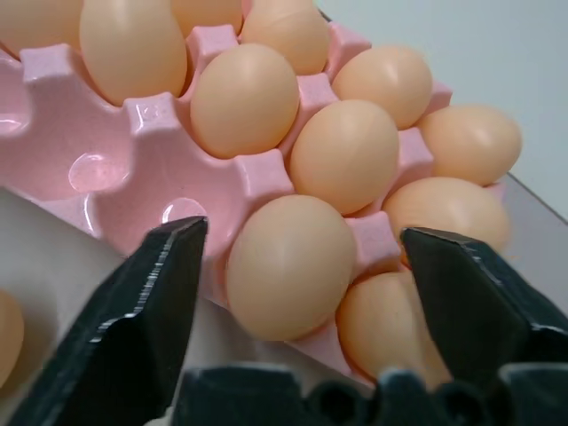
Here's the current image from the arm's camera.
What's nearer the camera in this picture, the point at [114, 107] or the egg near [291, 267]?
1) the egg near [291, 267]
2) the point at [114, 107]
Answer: 1
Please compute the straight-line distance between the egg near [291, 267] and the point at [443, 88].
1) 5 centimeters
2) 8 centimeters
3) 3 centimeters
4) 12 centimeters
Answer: 4
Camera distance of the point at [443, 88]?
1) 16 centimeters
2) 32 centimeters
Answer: 1
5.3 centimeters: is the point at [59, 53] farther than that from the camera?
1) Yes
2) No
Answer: 1
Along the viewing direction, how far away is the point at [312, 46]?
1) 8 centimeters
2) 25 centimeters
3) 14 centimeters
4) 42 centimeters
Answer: 3
